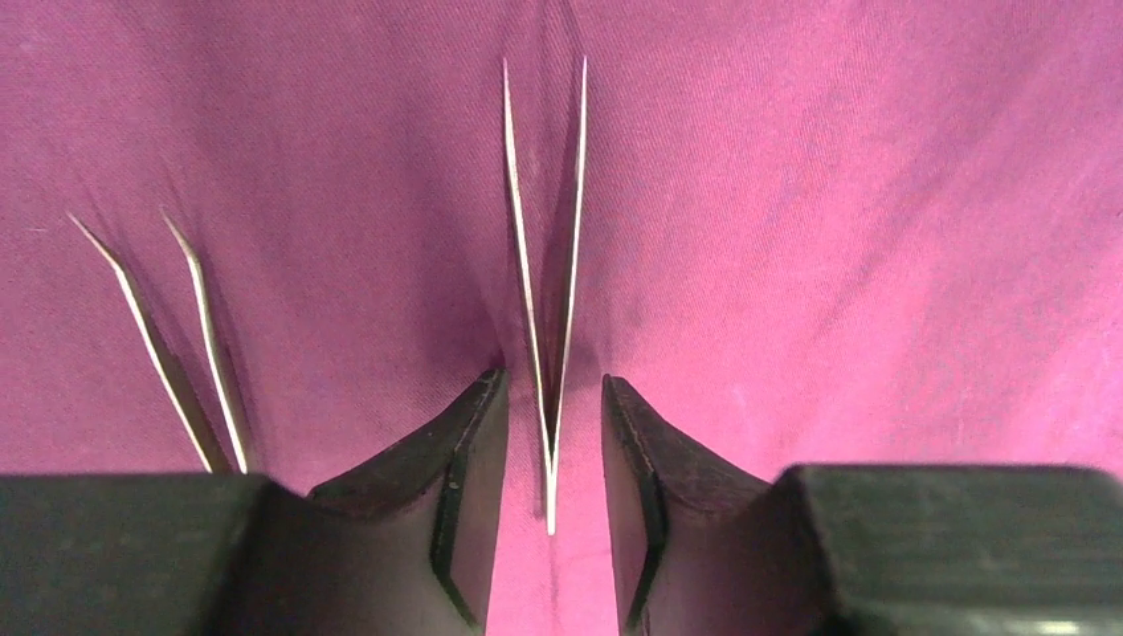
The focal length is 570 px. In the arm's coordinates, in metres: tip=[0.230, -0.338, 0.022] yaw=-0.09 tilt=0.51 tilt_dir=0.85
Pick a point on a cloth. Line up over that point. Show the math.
Cloth: pixel (852, 288)
Spot straight below the gripper: (547, 384)
Error right in the image ≈ 0.094 m
Error up in the image ≈ 0.016 m
Image right, in the arm's axes = (cos(yaw), sin(yaw)) = (cos(-0.09), sin(-0.09)) = (0.996, -0.090)
Image up, in the arm's axes = (-sin(yaw), cos(yaw)) = (0.090, 0.996)
Move = error right * image right + error up * image up = 0.094 * (0.996, -0.090) + 0.016 * (0.090, 0.996) = (0.095, 0.007) m
Goal = tip + move = (0.230, -0.338) + (0.095, 0.007) = (0.325, -0.331) m
Length of the move = sqrt(0.095^2 + 0.007^2) = 0.095 m
Lined up already (within 0.02 m)? 0.095 >= 0.02, so no
